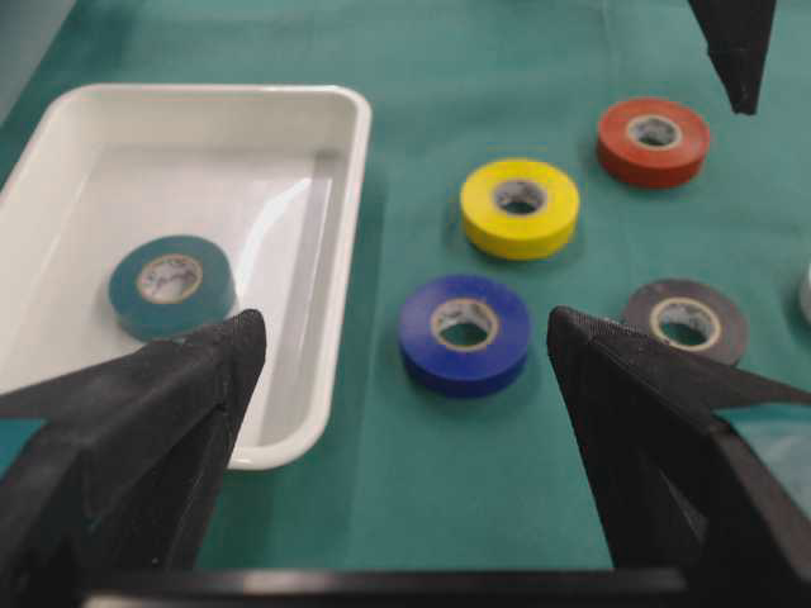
Prompt: I'd like to know the distance between the red roll at column 651, row 138 and the blue tape roll at column 477, row 370. A rough figure will do. Reply in plain English.
Response: Close to 0.24 metres.

Prompt: To pick up the blue tape roll at column 477, row 370, how wide is it across? A rough figure will do. Reply in plain English.
Response: About 0.07 metres across.

Prompt: Please report the distance between the lens and the yellow roll at column 520, row 202. A rough figure will do. Reply in plain English.
Response: Its depth is about 0.53 metres.

Prompt: Determine the physical width of the yellow roll at column 520, row 202. A rough figure will do. Reply in plain English.
Response: Approximately 0.07 metres.

Prompt: Looking at the red roll at column 651, row 138, how wide is it? A rough figure will do. Reply in plain English.
Response: Approximately 0.07 metres.

